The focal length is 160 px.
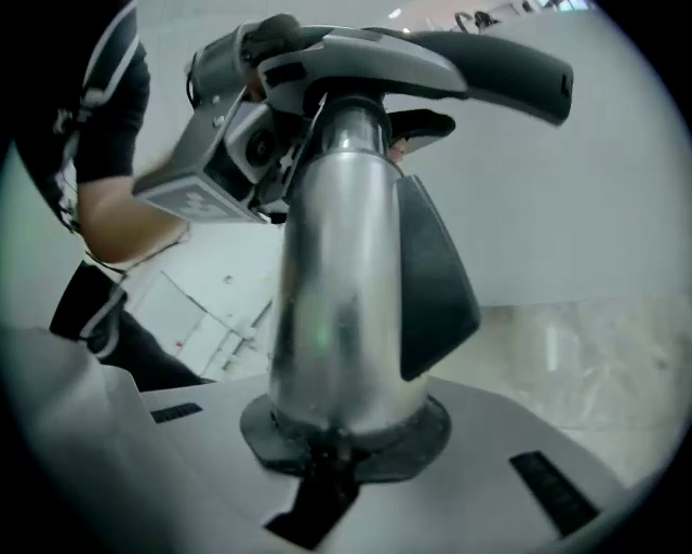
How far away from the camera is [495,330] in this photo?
14.48 inches

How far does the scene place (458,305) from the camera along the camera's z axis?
0.10 metres

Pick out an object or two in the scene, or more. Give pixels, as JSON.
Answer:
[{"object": "shiny silver wand", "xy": [336, 293]}]
